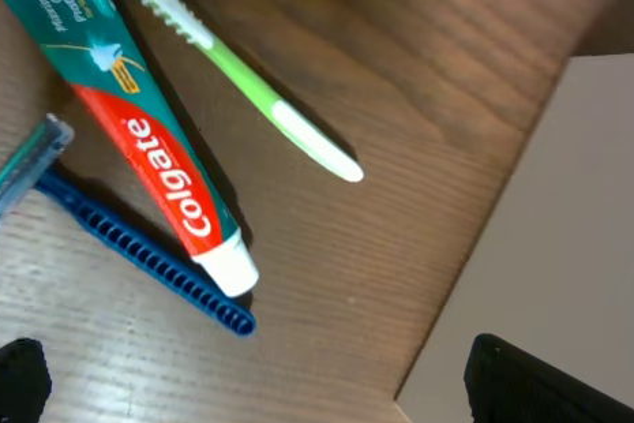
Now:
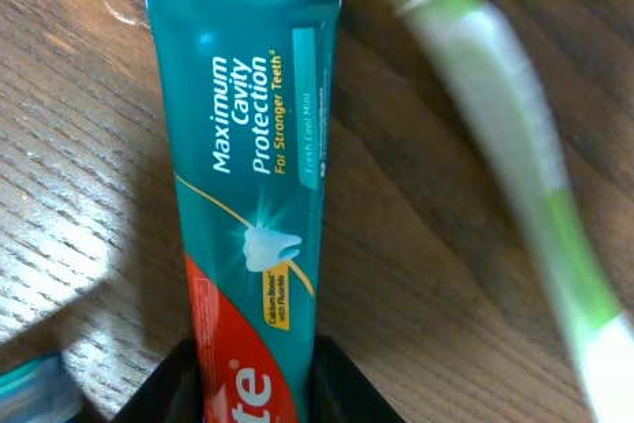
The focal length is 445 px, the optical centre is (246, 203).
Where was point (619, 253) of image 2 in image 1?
[335, 23]
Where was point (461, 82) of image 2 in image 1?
out of view
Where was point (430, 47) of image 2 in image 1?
out of view
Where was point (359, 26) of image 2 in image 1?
out of view
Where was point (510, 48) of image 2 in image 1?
out of view
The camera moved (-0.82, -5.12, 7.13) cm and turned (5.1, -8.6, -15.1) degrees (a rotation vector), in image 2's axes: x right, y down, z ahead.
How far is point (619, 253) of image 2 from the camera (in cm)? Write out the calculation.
In image 1: (335, 23)
Lens distortion: small
With the camera's turn undone = (335, 23) rotated by (-5.1, 8.6, 15.1) degrees = (443, 98)
Disparity in x = 443 - 619 = -176 px
Pixels from centre = 443 - 246 = 197 px
Depth = (focal length * move right - pixels from centre * move ahead) / disparity = (445 * (-0.82) - 197 * 7.13) / (-176) = (-364.9 - 1404.61) / (-176) = -1769.51 / (-176) = 10.1 cm
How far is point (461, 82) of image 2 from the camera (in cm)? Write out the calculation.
In image 1: out of view, so can't triangulate
Depth ~ 8.8 cm
